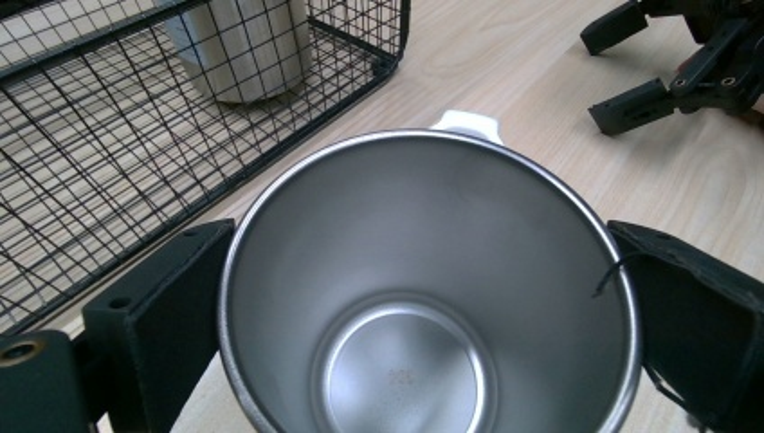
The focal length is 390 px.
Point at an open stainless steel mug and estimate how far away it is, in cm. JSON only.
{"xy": [424, 271], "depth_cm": 13.3}
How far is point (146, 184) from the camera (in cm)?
23.0
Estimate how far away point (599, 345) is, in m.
0.085
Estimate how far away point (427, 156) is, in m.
0.105
